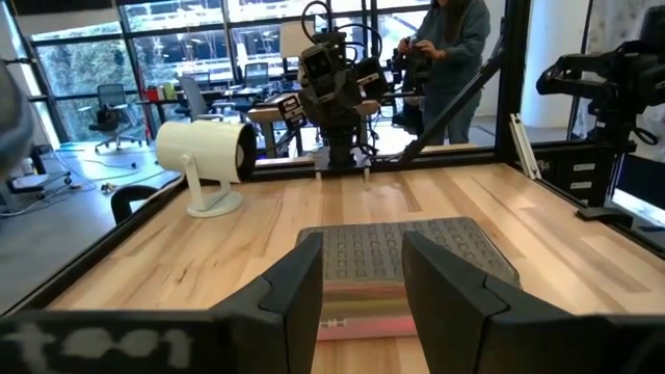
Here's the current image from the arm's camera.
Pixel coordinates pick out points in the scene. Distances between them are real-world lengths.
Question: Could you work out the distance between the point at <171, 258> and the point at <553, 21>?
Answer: Around 3.78 m

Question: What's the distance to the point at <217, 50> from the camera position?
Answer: Around 4.07 m

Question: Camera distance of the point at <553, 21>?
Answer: Around 3.05 m

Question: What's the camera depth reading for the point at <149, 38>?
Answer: Around 4.06 m

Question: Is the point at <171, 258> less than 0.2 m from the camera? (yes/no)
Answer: No

